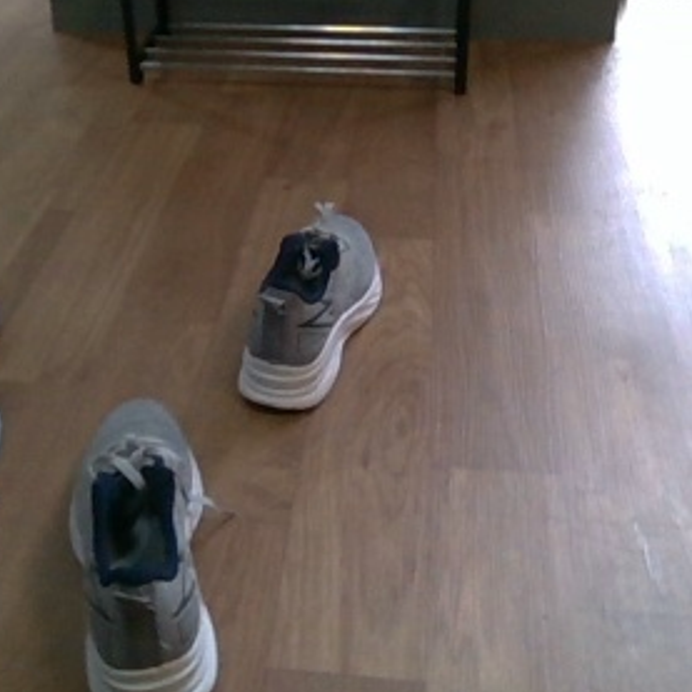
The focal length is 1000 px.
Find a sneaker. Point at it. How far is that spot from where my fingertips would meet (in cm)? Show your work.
Where the fingertips would meet: at (401, 505), depth ≈ 10.0 cm
Sneaker: at (136, 493), depth ≈ 65.7 cm
Forward = object depth − fingertip depth = 65.7 − 10.0 = 55.7 cm
Right of the fingertips ≈ -13.1 cm
Down from the fingertips ≈ 11.7 cm
Straight-line distance = √(forward² + right² + down²) = √(55.7² + (-13.1)² + 11.7²) = 58.4 cm
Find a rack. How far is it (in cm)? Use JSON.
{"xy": [353, 46], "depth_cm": 164.0}
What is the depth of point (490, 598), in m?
0.71
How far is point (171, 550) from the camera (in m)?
0.64
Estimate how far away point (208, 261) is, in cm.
108.5
